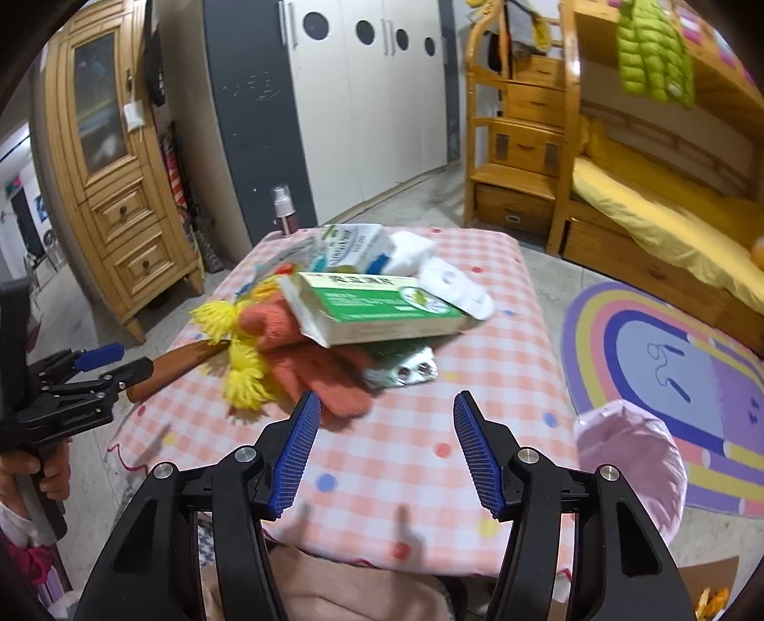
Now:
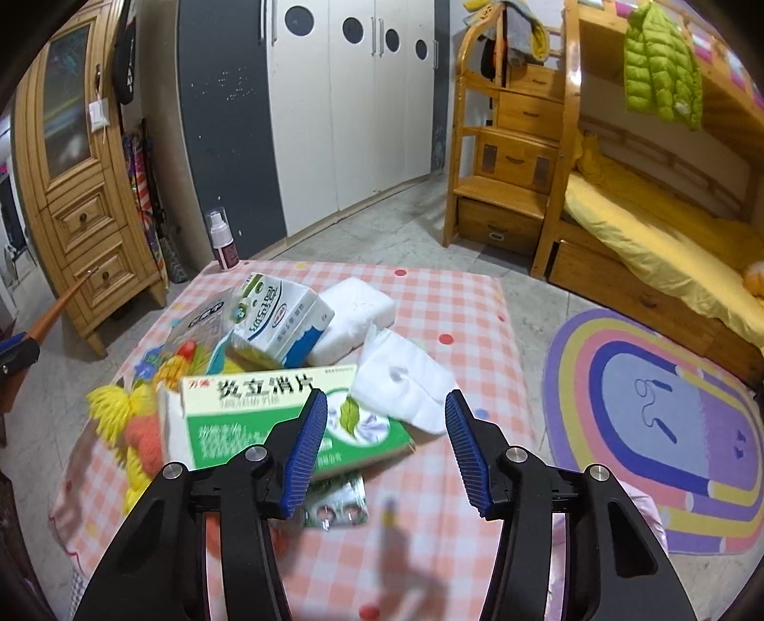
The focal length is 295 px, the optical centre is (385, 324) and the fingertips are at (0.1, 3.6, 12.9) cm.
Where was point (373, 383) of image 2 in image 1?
[432, 283]
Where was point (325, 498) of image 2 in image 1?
[403, 361]
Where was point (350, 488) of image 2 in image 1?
[421, 352]
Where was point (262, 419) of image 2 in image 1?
[367, 293]
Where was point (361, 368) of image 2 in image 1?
[421, 276]
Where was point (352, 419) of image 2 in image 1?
[422, 300]
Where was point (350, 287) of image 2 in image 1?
[404, 235]
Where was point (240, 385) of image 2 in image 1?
[344, 277]
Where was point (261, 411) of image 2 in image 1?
[364, 289]
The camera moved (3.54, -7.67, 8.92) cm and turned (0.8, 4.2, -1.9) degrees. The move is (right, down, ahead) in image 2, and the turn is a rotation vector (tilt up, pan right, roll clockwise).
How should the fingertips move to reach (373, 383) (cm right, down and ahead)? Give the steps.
Same point in image 1: (432, 283)
Lens distortion: small
Without the rotation = (432, 283) rotated by (-0.8, -4.2, 1.9) degrees = (411, 289)
Parallax in y = 289 - 383 = -94 px
Pixels from centre = 289 - 324 = -35 px
Depth = (focal length × move down - pixels from centre × move ahead) / parallax = (295 × (-7.67) - (-35) × 8.92) / (-94) = (-2262.65 - (-312.2)) / (-94) = -1950.45 / (-94) = 20.7 cm
Right of the camera = (x - centre x) × depth / focal length = (373 - 385) × 20.7 / 295 = -0.8 cm
Down from the camera = (y - centre y) × depth / focal length = (383 - 324) × 20.7 / 295 = 4.1 cm
From the fingertips = (right, down, depth) - fingertips = (-0.8, 4.1, 20.7) - (0.1, 3.6, 12.9) = (-0.9, 0.5, 7.8) cm
Between the fingers? no
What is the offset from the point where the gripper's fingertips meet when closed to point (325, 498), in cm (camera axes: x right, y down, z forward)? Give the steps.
Same point in image 1: (403, 361)
Lens distortion: too large to triangulate
Depth by eye ≈ 16.5 cm
Right of the camera ≈ -3.9 cm
Down from the camera ≈ 11.3 cm
From the fingertips = (right, down, depth) - fingertips = (-3.9, 11.3, 16.5) - (0.1, 3.6, 12.9) = (-4.0, 7.7, 3.6) cm
Between the fingers? no
